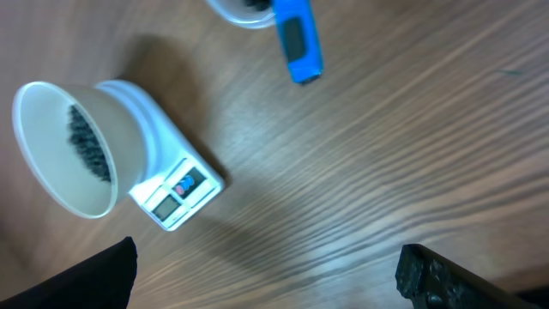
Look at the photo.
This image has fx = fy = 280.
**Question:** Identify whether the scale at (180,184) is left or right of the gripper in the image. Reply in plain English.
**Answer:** Compared with the jaws, the scale at (180,184) is off to the left.

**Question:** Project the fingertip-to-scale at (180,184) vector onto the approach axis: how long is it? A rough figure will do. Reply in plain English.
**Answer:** Along where the gripper points, the separation between its tips and the scale at (180,184) is 25 centimeters.

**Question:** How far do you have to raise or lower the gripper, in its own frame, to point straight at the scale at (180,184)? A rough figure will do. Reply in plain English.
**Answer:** For the arm to point straight at the scale at (180,184), its up/down shift in the gripper's frame is 12 centimeters down.

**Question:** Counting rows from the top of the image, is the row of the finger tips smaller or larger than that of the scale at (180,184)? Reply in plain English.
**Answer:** The row number is larger for the finger tips.

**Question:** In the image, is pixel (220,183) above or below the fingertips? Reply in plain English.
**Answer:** Pixel (220,183) appears above the fingertips in the image.

